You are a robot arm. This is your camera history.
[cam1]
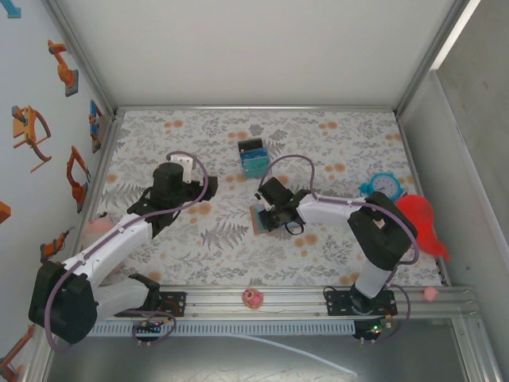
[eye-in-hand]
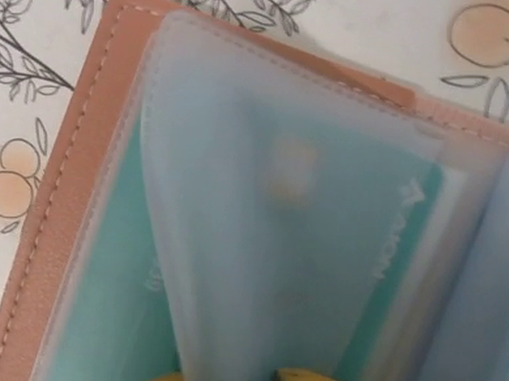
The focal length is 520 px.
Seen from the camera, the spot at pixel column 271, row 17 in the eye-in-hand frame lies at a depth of 10 cm.
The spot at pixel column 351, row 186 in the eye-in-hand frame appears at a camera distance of 9 cm.
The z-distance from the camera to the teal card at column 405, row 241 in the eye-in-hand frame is 9 cm.
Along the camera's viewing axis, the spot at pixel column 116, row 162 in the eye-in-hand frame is 10 cm out.
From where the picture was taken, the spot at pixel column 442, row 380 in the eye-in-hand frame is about 10 cm away.
